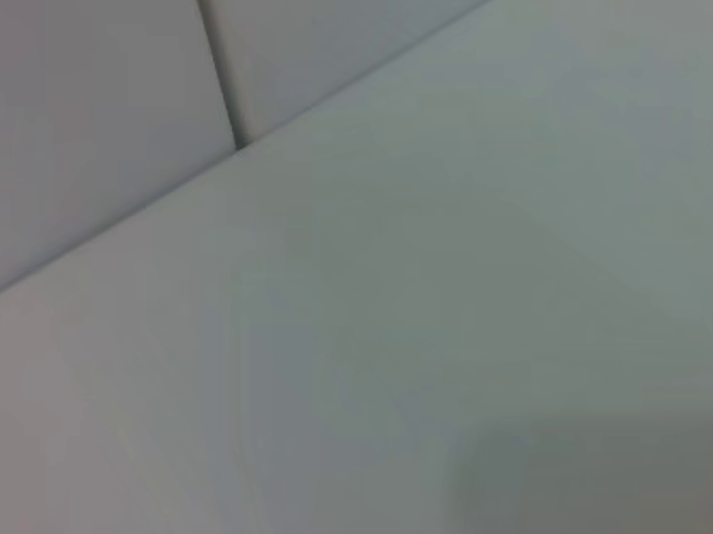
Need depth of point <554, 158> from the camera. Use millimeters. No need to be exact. 333
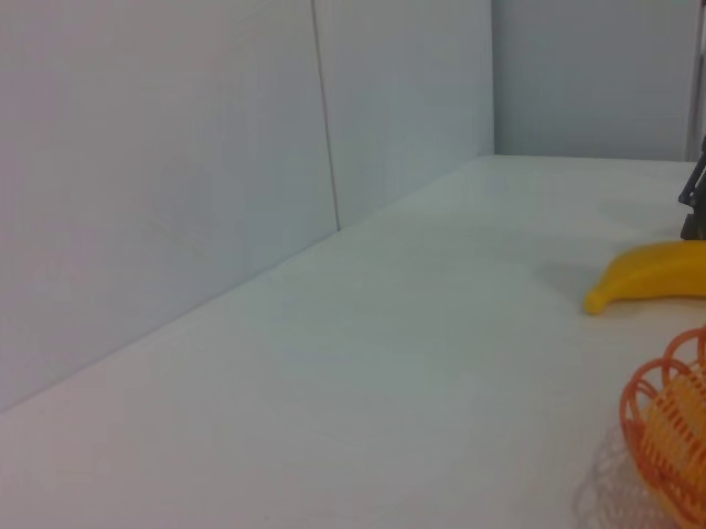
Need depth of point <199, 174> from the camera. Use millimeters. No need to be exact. 501
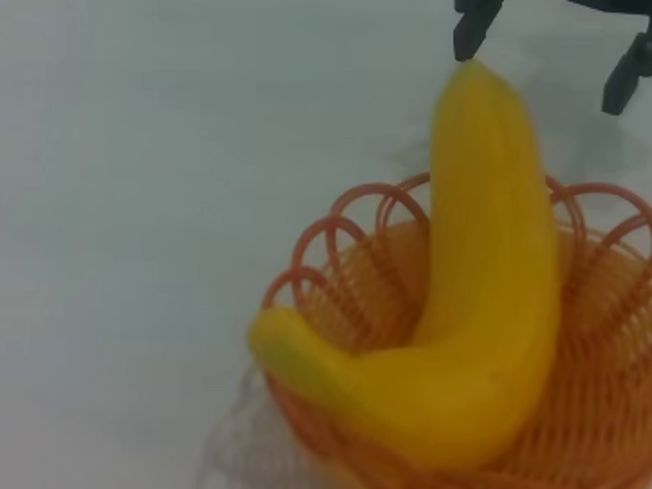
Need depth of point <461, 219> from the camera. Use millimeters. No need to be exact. 353
